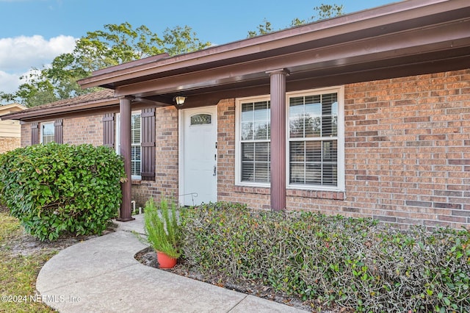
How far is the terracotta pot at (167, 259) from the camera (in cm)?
325.8
